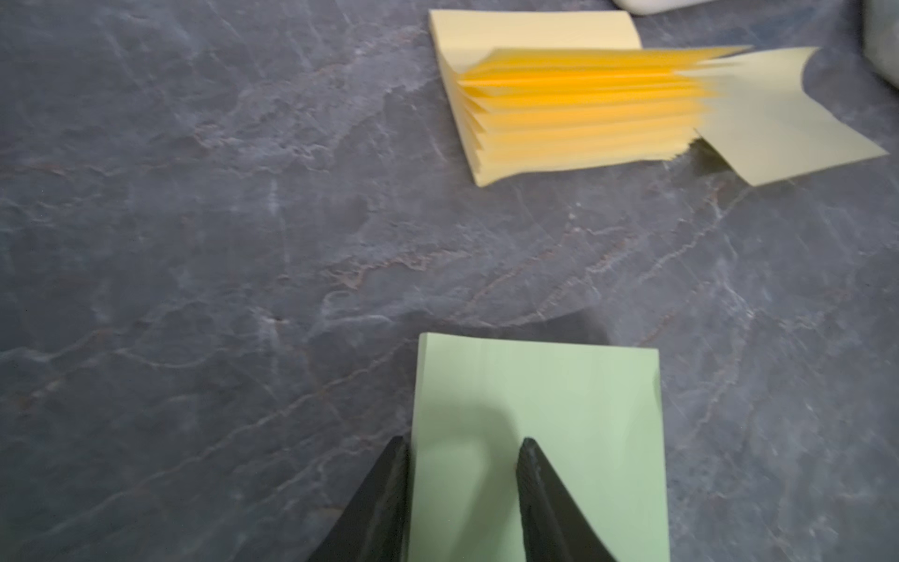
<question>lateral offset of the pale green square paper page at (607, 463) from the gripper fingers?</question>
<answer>Just about 4.5 cm to the right.</answer>
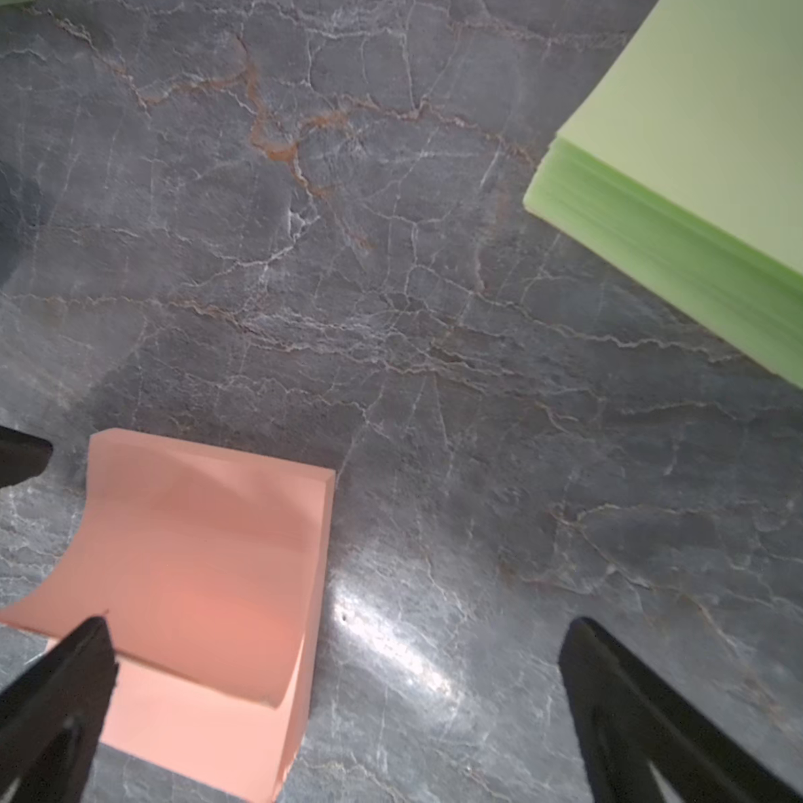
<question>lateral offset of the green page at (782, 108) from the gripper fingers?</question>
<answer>Just about 10.0 cm to the right.</answer>
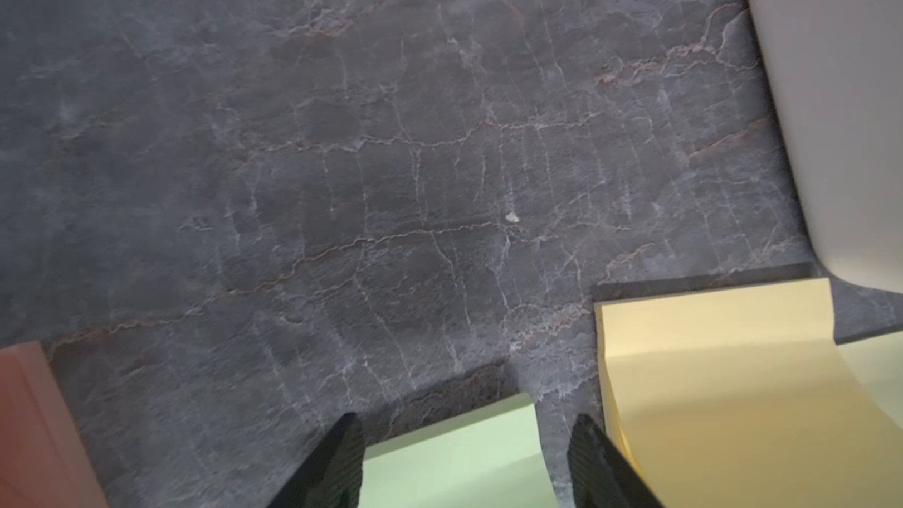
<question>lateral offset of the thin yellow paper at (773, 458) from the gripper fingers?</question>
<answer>Just about 10.3 cm to the right.</answer>
